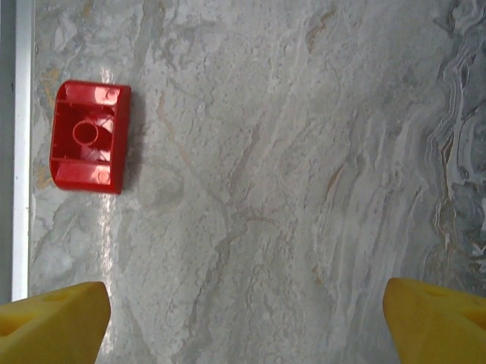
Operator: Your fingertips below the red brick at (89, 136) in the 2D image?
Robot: Yep.
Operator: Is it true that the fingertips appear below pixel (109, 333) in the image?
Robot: Nope.
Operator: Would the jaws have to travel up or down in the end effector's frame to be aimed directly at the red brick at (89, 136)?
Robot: It's up in the gripper's frame.
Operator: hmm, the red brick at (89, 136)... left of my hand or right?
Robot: I'd say left.
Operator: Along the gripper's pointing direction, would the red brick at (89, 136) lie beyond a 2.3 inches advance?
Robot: Yep
